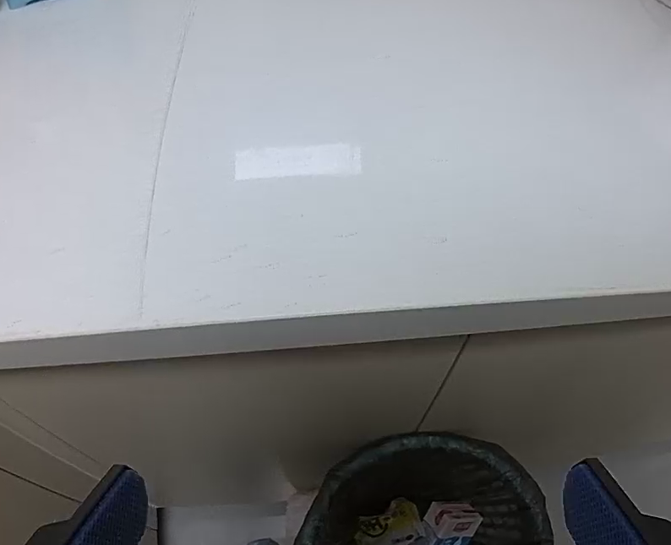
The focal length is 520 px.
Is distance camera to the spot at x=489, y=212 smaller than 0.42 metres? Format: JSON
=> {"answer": true}
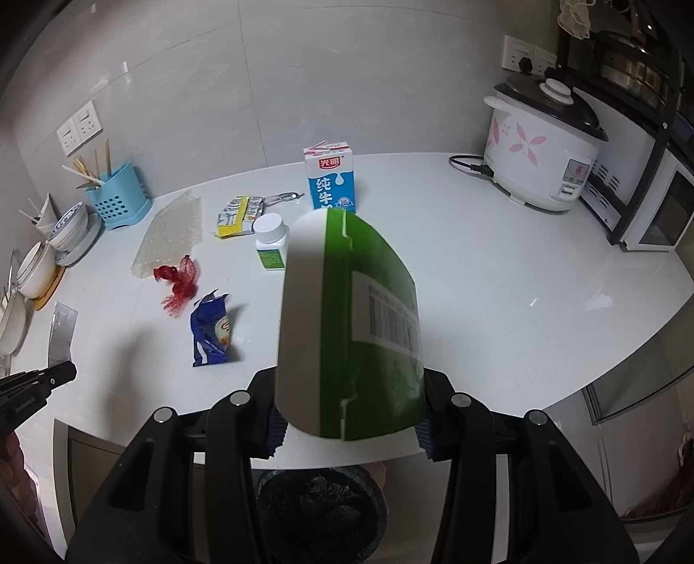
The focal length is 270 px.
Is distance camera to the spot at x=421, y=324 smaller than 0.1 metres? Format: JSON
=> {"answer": false}
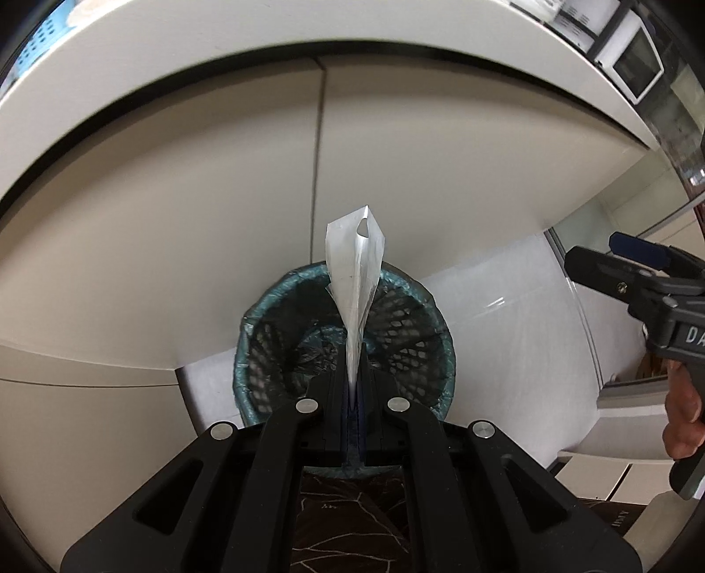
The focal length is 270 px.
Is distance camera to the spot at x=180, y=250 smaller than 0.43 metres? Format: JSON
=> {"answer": true}
